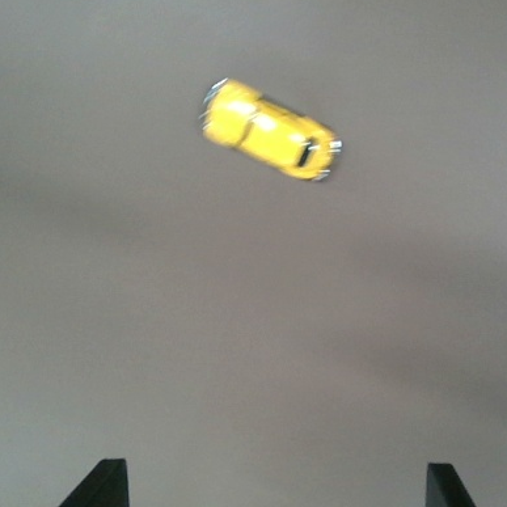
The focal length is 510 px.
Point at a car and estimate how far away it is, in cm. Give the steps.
Pixel: (271, 131)
Opposite edges: (202, 101), (335, 160)
Size in the image = √((335 − 202)² + (160 − 101)²) = 145 px
Actual size ≈ 12.2 cm
Distance = focal length × actual size / size in the image = 510 × 12.2 / 145 = 42.9 cm
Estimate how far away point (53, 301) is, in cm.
48.4
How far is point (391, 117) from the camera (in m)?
0.42
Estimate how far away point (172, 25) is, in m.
0.40
